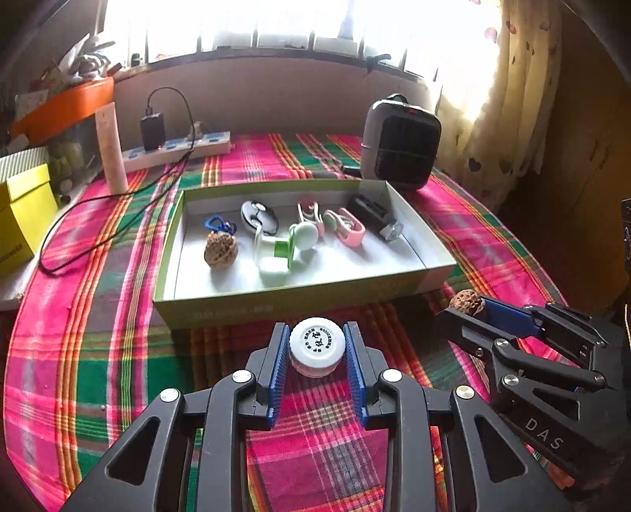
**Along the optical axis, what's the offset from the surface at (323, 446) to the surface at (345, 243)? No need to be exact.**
Around 124 millimetres deeper.

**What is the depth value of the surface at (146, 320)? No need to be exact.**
Somewhere near 155 millimetres.

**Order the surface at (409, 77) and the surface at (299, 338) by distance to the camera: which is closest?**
That's the surface at (299, 338).

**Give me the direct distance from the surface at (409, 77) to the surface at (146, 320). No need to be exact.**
I'd say 820 millimetres.

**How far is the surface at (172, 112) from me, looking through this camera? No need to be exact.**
Close to 428 millimetres.

